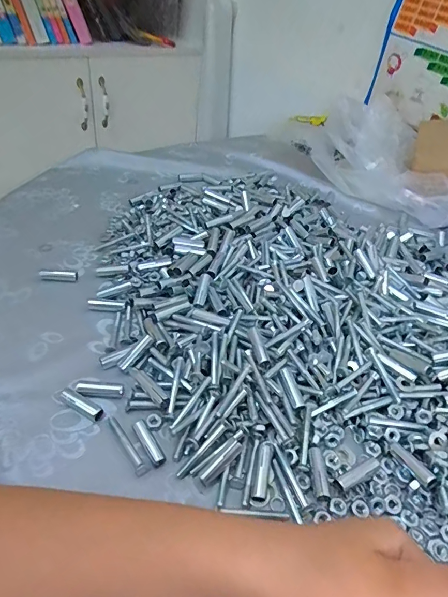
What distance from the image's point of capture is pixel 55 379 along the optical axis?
1.184ft

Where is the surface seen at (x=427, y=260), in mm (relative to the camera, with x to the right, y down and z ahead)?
(266, -50, 526)

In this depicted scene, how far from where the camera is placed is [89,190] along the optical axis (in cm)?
61.3

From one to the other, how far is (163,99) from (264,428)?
4.262 feet

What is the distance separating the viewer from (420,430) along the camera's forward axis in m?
0.344

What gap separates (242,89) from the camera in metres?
1.385

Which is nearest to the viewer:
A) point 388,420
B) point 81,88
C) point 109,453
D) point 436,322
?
point 109,453

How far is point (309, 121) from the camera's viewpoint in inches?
28.59

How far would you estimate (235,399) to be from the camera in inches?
13.55

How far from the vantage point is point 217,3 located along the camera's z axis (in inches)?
47.41

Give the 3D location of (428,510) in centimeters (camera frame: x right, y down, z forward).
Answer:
(15.5, 16.1, 30.4)

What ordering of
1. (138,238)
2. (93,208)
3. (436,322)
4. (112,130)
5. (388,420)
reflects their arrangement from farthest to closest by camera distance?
(112,130), (93,208), (138,238), (436,322), (388,420)

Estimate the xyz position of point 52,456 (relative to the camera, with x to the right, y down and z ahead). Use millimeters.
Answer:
(-132, 121, 310)

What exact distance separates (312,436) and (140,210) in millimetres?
385

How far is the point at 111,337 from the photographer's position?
0.404 m

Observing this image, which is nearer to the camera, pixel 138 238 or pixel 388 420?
pixel 388 420

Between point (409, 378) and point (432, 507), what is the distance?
108 millimetres

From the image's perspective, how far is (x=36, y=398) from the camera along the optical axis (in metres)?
0.344

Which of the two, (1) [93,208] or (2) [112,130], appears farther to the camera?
(2) [112,130]

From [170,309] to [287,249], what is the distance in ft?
0.575

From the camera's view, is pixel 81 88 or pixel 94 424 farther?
pixel 81 88

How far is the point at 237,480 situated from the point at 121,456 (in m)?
0.091

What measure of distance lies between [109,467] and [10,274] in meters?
0.263
